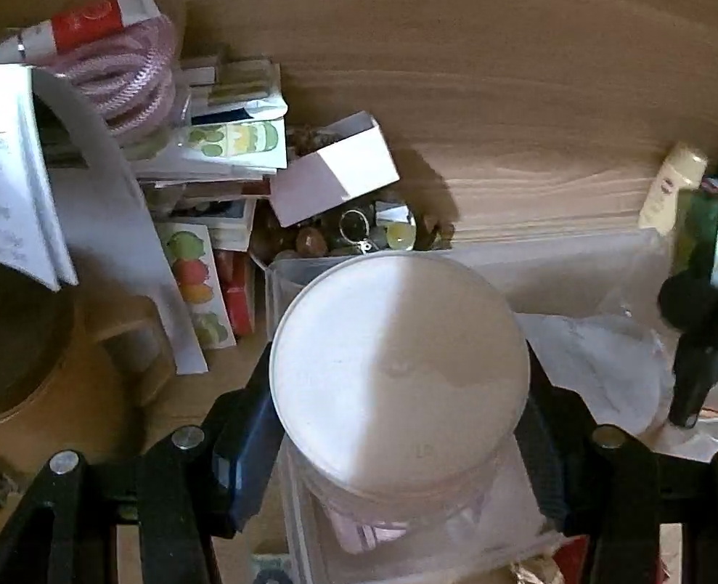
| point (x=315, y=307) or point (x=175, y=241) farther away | point (x=175, y=241) |
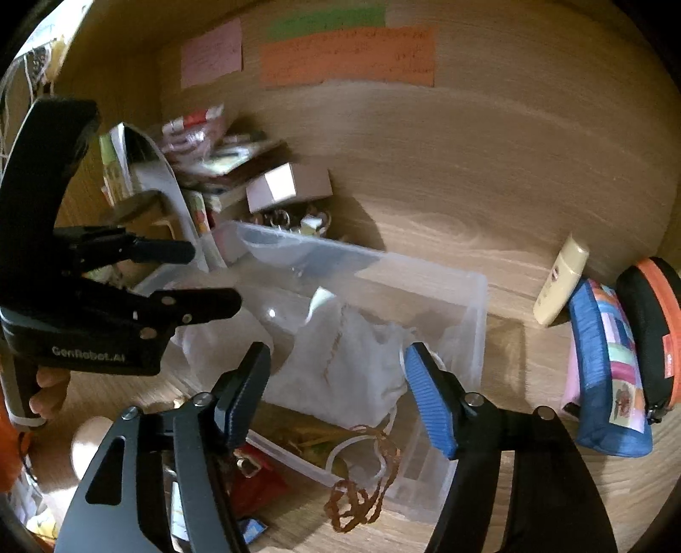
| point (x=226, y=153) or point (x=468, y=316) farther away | point (x=226, y=153) |
